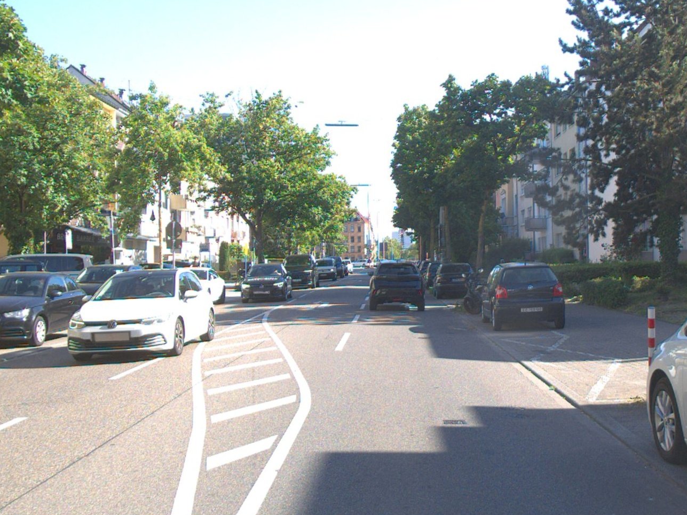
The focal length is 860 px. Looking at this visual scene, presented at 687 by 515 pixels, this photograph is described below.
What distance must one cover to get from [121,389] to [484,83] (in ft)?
57.7

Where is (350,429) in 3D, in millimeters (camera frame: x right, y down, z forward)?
(70, 1535, 8104)

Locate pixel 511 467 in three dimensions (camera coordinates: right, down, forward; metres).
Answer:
(1.26, 1.51, 6.42)

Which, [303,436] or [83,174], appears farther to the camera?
[83,174]

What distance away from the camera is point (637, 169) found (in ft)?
84.9

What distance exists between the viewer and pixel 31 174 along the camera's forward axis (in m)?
37.0

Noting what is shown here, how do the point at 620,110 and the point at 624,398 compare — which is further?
the point at 620,110

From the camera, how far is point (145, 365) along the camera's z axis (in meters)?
13.4

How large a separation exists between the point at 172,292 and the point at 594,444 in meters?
10.0

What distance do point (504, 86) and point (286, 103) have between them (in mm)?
31207

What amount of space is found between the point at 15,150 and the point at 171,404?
94.5 ft

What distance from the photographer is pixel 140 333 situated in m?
14.5

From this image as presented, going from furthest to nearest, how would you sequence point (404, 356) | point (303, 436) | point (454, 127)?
point (454, 127)
point (404, 356)
point (303, 436)

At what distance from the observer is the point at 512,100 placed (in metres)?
25.3

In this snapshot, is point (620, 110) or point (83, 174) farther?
point (83, 174)

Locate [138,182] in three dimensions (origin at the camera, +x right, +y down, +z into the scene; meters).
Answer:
(-6.77, -2.37, 29.20)

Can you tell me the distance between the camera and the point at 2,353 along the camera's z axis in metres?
16.7

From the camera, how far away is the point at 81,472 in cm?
646

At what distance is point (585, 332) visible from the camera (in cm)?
1733

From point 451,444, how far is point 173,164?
988 inches

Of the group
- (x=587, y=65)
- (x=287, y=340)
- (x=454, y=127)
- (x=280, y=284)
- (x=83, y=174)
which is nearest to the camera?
(x=287, y=340)

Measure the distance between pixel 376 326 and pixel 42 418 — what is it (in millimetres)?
11816

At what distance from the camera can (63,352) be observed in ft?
55.3
